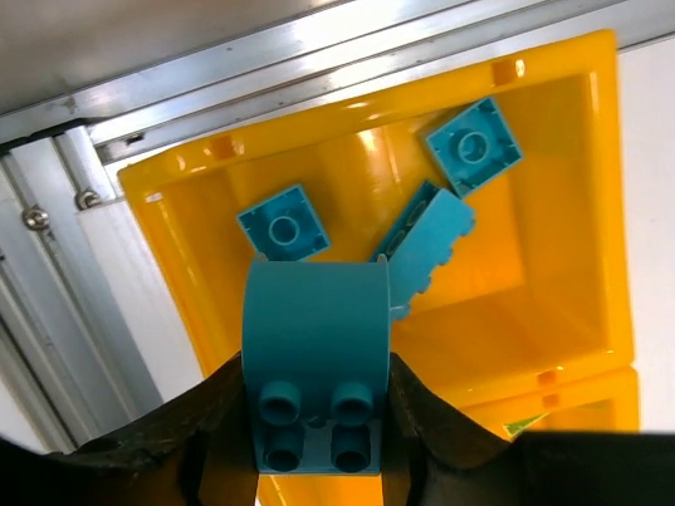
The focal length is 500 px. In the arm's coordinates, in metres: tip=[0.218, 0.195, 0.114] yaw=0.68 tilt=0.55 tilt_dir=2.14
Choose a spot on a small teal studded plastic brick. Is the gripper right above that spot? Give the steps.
Small teal studded plastic brick: at (284, 229)
Where the gripper would land: (321, 358)
Error right in the picture ≈ -0.015 m
Error up in the picture ≈ 0.023 m
Picture right, in the arm's axes = (cos(yaw), sin(yaw)) = (cos(0.68), sin(0.68)) = (0.778, 0.629)
Picture up, in the arm's axes = (-sin(yaw), cos(yaw)) = (-0.629, 0.778)
Move = error right × picture right + error up × picture up = -0.015 × (0.778, 0.629) + 0.023 × (-0.629, 0.778) = (-0.026, 0.008) m
New position = tip + move = (0.218, 0.195) + (-0.026, 0.008) = (0.192, 0.203) m
Length of the move = √((-0.026)² + 0.008²) = 0.027 m
Lined up (within 0.02 m)? 0.027 ≥ 0.02, so no
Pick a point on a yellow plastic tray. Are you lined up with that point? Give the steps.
Yellow plastic tray: at (524, 317)
Where the gripper would land: (321, 358)
Error right in the picture ≈ 0.093 m
Error up in the picture ≈ -0.015 m, after correcting for the viewing angle (in raw pixels, the point is above the landing spot)
Picture right, in the arm's axes = (cos(yaw), sin(yaw)) = (cos(0.68), sin(0.68)) = (0.778, 0.629)
Picture up, in the arm's axes = (-sin(yaw), cos(yaw)) = (-0.629, 0.778)
Move = error right × picture right + error up × picture up = 0.093 × (0.778, 0.629) + (-0.015) × (-0.629, 0.778) = (0.082, 0.047) m
New position = tip + move = (0.218, 0.195) + (0.082, 0.047) = (0.300, 0.242) m
Length of the move = √(0.082² + 0.047²) = 0.095 m
Lined up (within 0.02 m)? 0.095 ≥ 0.02, so no
